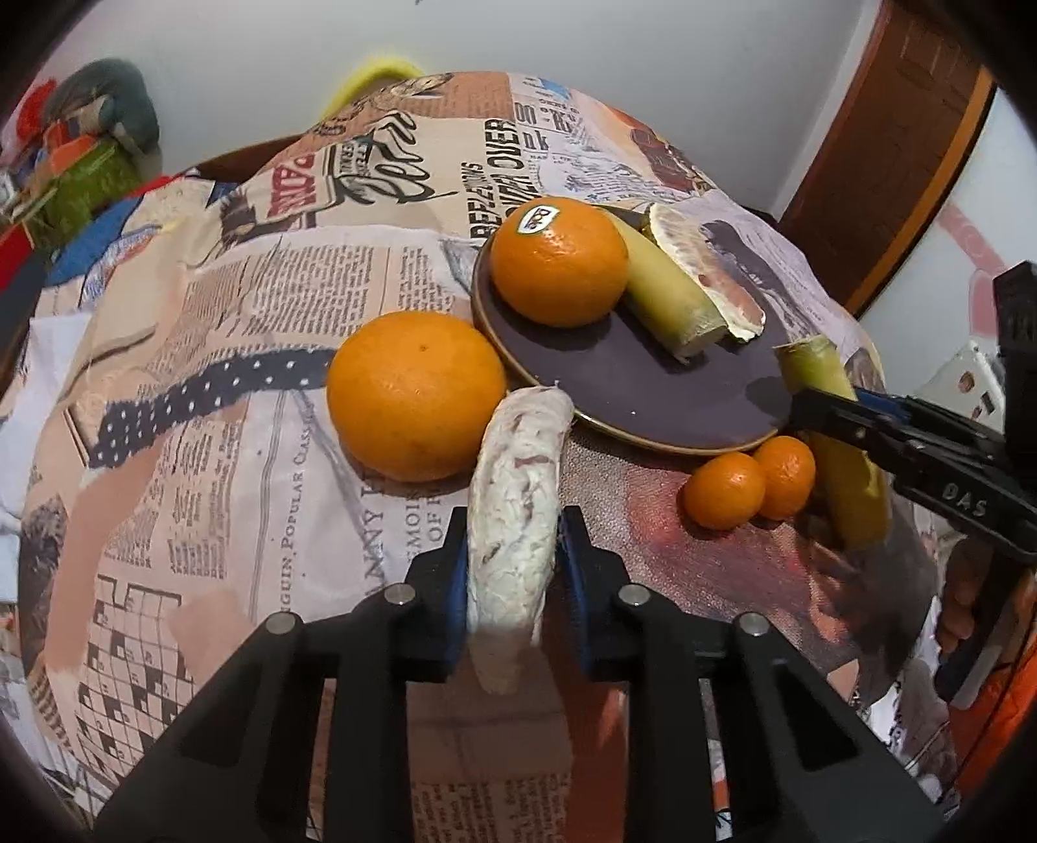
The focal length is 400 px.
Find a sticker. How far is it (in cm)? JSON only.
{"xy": [538, 218], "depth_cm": 15.9}
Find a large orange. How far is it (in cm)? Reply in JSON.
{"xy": [415, 384], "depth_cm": 11.5}
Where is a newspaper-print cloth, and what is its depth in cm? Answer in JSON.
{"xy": [196, 498], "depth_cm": 11.1}
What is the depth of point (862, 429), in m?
0.119
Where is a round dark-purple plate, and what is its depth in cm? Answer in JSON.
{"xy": [725, 402], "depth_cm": 18.8}
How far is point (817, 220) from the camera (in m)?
1.509
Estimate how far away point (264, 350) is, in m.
0.150
